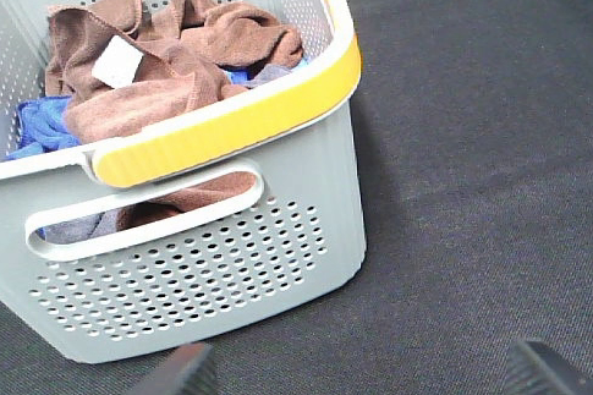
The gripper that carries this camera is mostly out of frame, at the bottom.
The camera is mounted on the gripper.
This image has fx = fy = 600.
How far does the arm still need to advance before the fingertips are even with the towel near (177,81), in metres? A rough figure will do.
Approximately 0.36 metres
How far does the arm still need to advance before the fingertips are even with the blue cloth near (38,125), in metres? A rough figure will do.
Approximately 0.38 metres
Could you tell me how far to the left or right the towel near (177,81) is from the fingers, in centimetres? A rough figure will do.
Left 13 centimetres
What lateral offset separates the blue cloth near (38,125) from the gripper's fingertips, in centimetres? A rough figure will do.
Left 24 centimetres
